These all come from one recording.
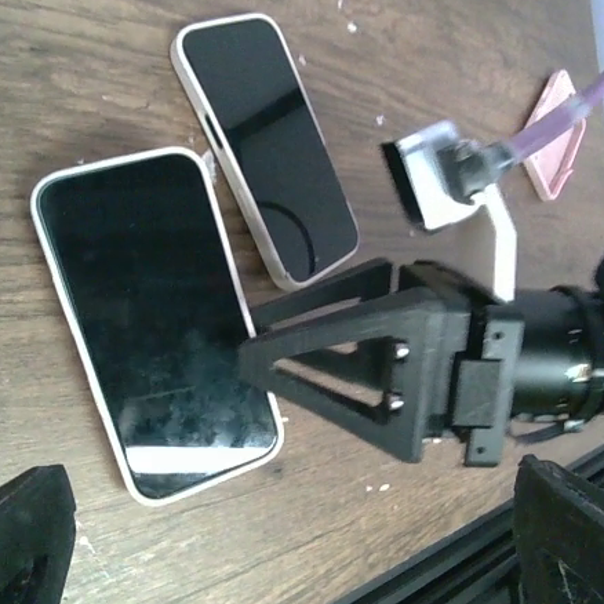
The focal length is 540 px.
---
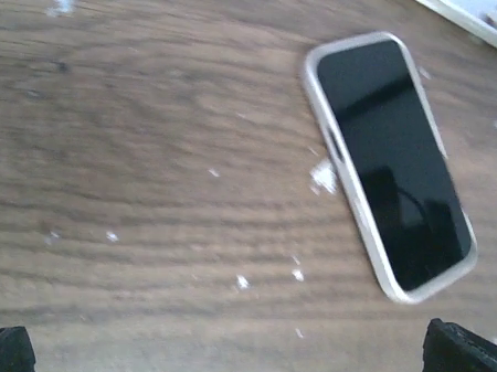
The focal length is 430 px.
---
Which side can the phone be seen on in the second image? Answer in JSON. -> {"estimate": "right"}
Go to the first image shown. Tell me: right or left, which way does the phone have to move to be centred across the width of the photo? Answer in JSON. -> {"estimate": "right"}
